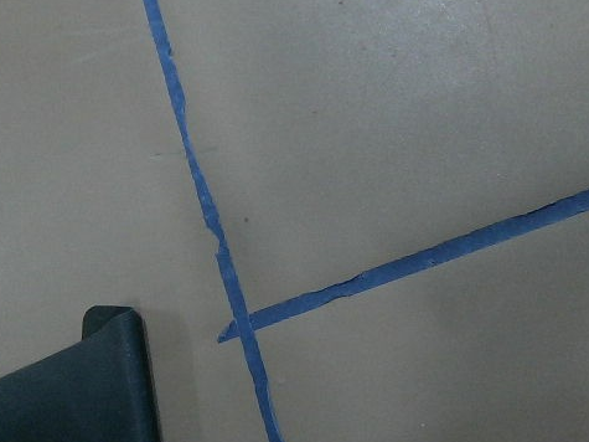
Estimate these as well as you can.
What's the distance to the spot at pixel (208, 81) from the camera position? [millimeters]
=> Around 360mm.
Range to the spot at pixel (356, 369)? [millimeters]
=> Close to 311mm.
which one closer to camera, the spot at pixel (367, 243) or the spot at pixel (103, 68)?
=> I'd say the spot at pixel (367, 243).
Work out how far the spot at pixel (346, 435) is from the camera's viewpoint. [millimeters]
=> It's about 309mm away.
